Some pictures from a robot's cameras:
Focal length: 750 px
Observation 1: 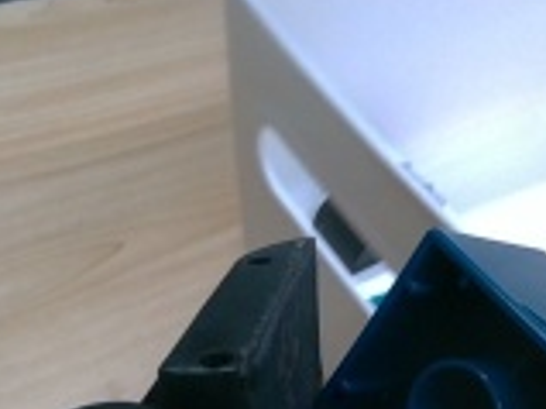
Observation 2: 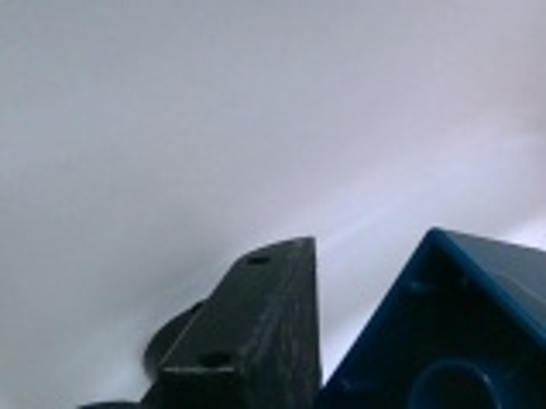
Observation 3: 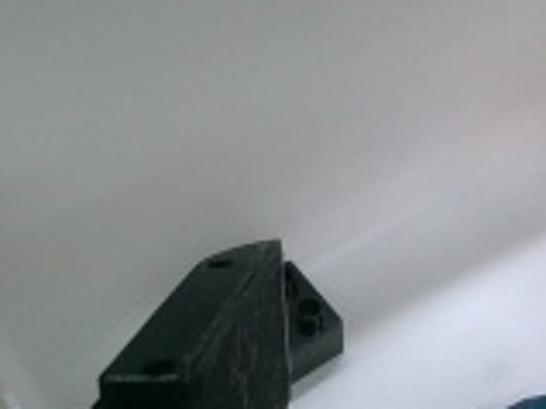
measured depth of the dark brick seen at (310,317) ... 24.2 centimetres
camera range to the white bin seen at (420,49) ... 23.7 centimetres
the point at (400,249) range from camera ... 27.6 centimetres
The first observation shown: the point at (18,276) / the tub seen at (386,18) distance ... 17.5 centimetres
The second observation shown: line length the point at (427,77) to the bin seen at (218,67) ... 9.4 centimetres
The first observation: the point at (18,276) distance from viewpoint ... 31.6 centimetres
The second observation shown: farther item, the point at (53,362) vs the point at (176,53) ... The point at (53,362)
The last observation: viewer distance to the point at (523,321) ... 26.0 centimetres
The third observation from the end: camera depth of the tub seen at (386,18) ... 28.5 centimetres
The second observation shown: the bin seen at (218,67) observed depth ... 21.3 centimetres
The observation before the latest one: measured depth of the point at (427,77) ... 27.4 centimetres
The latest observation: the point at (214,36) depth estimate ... 19.0 centimetres
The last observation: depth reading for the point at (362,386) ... 24.8 centimetres
